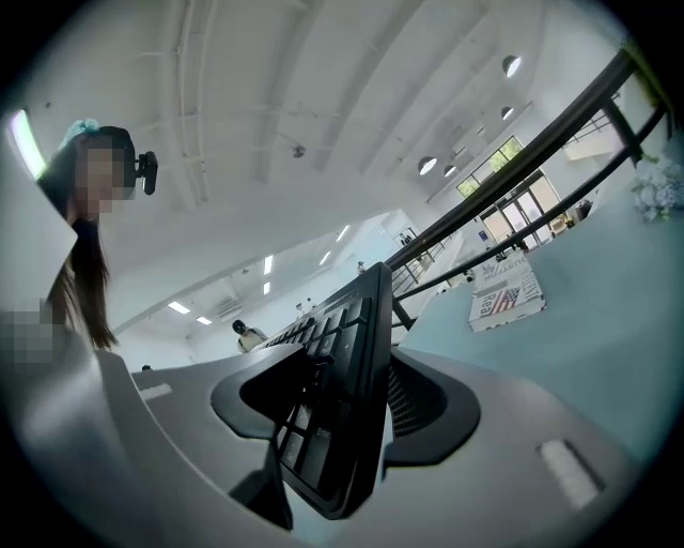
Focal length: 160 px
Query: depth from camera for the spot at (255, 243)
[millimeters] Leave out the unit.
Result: 2298
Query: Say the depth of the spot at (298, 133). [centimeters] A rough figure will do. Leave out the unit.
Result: 218
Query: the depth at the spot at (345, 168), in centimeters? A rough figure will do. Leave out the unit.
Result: 354
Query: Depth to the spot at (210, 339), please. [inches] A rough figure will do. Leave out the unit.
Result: 166
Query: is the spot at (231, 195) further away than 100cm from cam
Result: Yes
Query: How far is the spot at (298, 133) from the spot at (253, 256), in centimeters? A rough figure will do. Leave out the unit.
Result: 214
